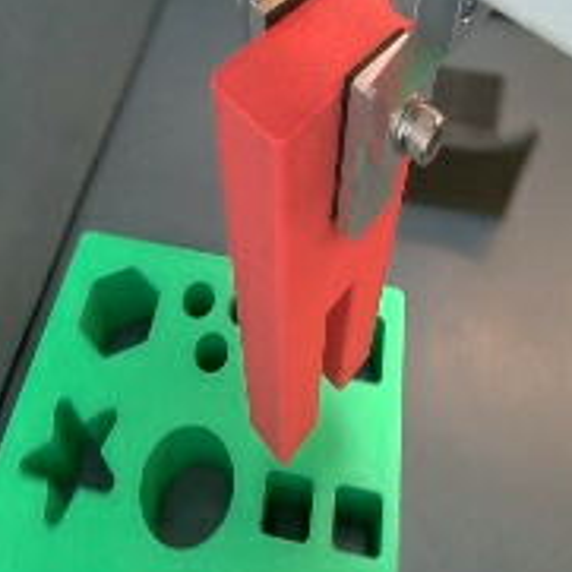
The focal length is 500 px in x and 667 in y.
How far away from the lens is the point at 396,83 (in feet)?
0.366

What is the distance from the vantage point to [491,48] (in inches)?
20.85

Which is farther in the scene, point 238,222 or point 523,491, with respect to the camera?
point 523,491

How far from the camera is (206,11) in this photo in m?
0.552

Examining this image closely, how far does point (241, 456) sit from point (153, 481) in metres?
0.059

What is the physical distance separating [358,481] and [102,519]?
0.466 ft

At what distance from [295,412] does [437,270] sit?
24.2cm

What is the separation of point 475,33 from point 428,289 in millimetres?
276

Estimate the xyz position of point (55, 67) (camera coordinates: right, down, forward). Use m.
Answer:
(-0.200, -0.142, 0.425)

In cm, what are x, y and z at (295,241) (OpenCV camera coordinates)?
(0.3, -0.9, 13.2)

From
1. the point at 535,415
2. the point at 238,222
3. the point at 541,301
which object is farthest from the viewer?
the point at 541,301

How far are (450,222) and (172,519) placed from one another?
285 millimetres

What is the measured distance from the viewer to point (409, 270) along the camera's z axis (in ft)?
1.330

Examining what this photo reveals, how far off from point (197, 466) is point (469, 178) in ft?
0.894

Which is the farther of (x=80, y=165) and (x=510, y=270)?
(x=80, y=165)

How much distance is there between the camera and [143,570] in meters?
0.261

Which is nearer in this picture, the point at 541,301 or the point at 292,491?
the point at 292,491

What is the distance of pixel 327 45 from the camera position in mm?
120

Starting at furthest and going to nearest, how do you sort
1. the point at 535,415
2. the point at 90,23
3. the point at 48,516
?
1. the point at 90,23
2. the point at 535,415
3. the point at 48,516

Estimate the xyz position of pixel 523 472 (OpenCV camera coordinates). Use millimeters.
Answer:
(161, 95, 335)

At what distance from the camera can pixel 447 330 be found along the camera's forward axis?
0.382 metres

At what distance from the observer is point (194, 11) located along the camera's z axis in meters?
0.552

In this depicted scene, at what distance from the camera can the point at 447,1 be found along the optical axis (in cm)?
9.6
